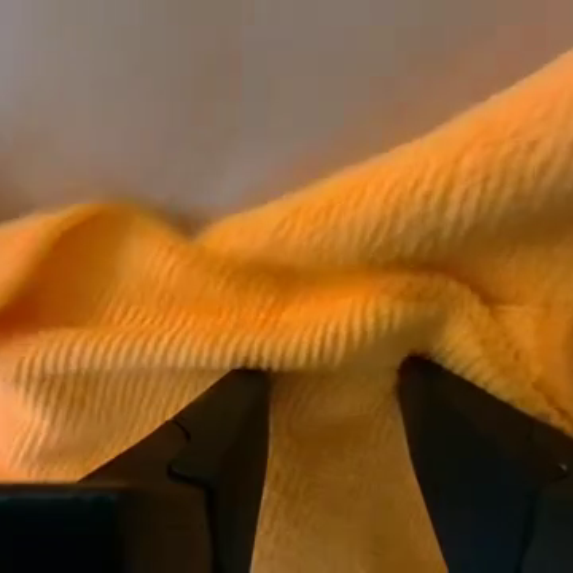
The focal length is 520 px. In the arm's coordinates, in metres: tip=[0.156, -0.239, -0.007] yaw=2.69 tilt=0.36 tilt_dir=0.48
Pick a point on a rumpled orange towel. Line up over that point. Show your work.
Rumpled orange towel: pixel (420, 303)
Where the gripper would land: (344, 380)
Offset right in the picture ≈ 0.012 m
Offset up in the picture ≈ 0.024 m
Picture right, in the arm's axes = (cos(yaw), sin(yaw)) = (cos(2.69), sin(2.69)) = (-0.900, 0.436)
Picture up, in the arm's axes = (-sin(yaw), cos(yaw)) = (-0.436, -0.900)
Move = offset right · picture right + offset up · picture up = 0.012 · (-0.900, 0.436) + 0.024 · (-0.436, -0.900) = (-0.021, -0.016) m
New position = tip + move = (0.156, -0.239) + (-0.021, -0.016) = (0.135, -0.255) m
Length of the move = √((-0.021)² + (-0.016)²) = 0.026 m
Lined up before moving (within 0.02 m)? 0.026 ≥ 0.02, so no
